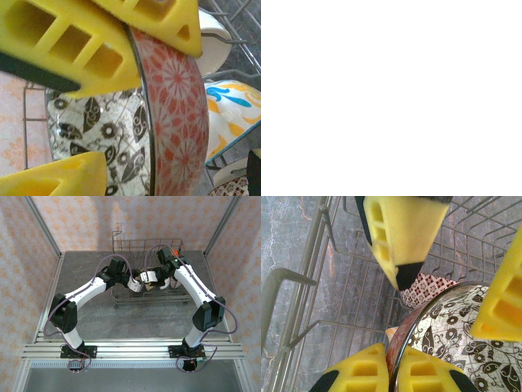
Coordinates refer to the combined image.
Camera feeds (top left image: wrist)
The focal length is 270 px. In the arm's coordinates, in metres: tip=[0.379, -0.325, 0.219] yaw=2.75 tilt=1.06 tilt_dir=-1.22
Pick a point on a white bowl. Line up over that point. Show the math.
White bowl: at (211, 46)
Spot straight below the gripper: (196, 161)
Gap right in the image ~ -0.107 m (measured parallel to the ground, though from here the point appears right of the landing spot)
Gap up in the image ~ 0.097 m
Image right, in the arm's axes = (cos(yaw), sin(yaw)) = (cos(2.75), sin(2.75)) = (-0.924, 0.382)
Image up, in the arm's axes = (-sin(yaw), cos(yaw)) = (-0.382, -0.924)
Move = gap right * image right + gap up * image up = -0.107 * (-0.924, 0.382) + 0.097 * (-0.382, -0.924) = (0.062, -0.131) m
Target = tip + move = (0.379, -0.325) + (0.062, -0.131) = (0.441, -0.456) m
Distance to move = sqrt(0.062**2 + (-0.131)**2) = 0.145 m
Already lined up (within 0.02 m)? 0.145 >= 0.02, so no
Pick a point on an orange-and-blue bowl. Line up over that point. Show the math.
Orange-and-blue bowl: at (235, 104)
Spot straight below the gripper: (196, 161)
Gap right in the image ~ -0.047 m (measured parallel to the ground, though from here the point appears right of the landing spot)
Gap up in the image ~ 0.030 m
Image right, in the arm's axes = (cos(yaw), sin(yaw)) = (cos(2.75), sin(2.75)) = (-0.924, 0.382)
Image up, in the arm's axes = (-sin(yaw), cos(yaw)) = (-0.382, -0.924)
Move = gap right * image right + gap up * image up = -0.047 * (-0.924, 0.382) + 0.030 * (-0.382, -0.924) = (0.032, -0.046) m
Target = tip + move = (0.379, -0.325) + (0.032, -0.046) = (0.411, -0.371) m
Distance to move = sqrt(0.032**2 + (-0.046)**2) = 0.056 m
Already lined up (within 0.02 m)? 0.056 >= 0.02, so no
